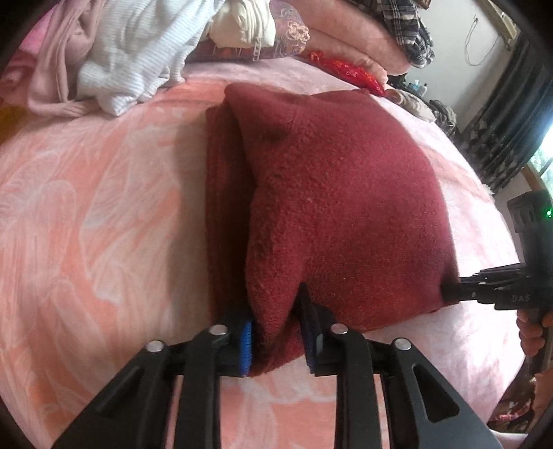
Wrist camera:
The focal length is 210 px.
<question>What's the camera's distance to pixel (279, 373) in centimeters? Just the number.</question>
<answer>11.2</answer>
<question>For this photo, is pixel (110, 173) or pixel (450, 162) closer to the camera?</question>
<answer>pixel (110, 173)</answer>
<question>Estimate the true distance between pixel (279, 373) and pixel (110, 173). Use centimeters. Just the number.</question>
<answer>22.1</answer>
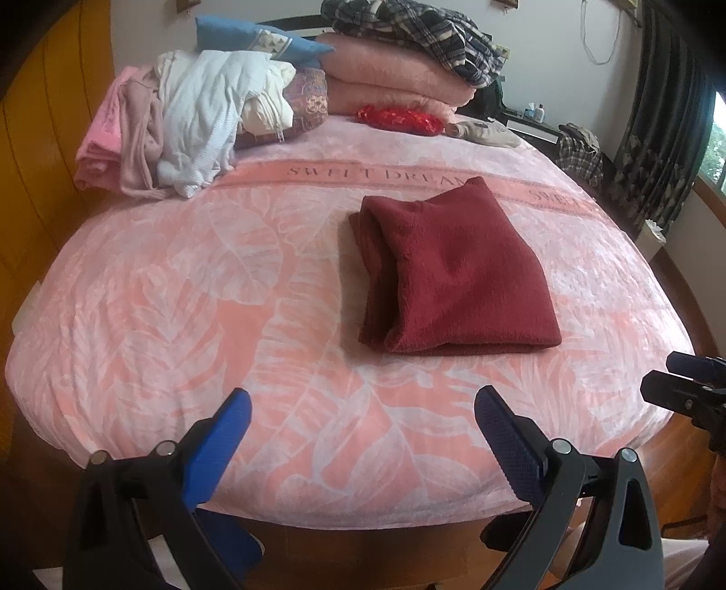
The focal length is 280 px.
<question>What's the camera's distance to pixel (304, 453) in centimeters? Just the number.</question>
<answer>22.7</answer>
<question>For this photo, is pixel (580, 264) or pixel (245, 324) closer to the camera?</question>
<answer>pixel (245, 324)</answer>
<question>Estimate the true distance between pixel (245, 324) and pixel (375, 193). Use centimeters. Just the number.</question>
<answer>34.3</answer>
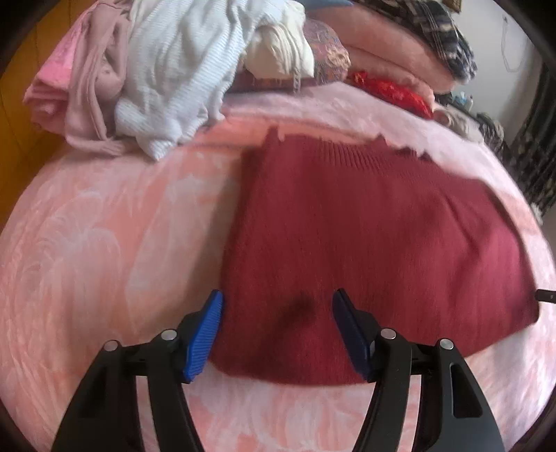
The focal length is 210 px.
<question>What's the camera's distance to pixel (306, 219) in centimeters? Just the number.</question>
<answer>17.6</answer>
<question>For this photo, is pixel (122, 261) or pixel (289, 403) closer to the camera?</question>
<answer>pixel (289, 403)</answer>
<question>Estimate the true distance between pixel (122, 261) and pixel (262, 94). Use centimeters. Just the number.</question>
<answer>42.7</answer>
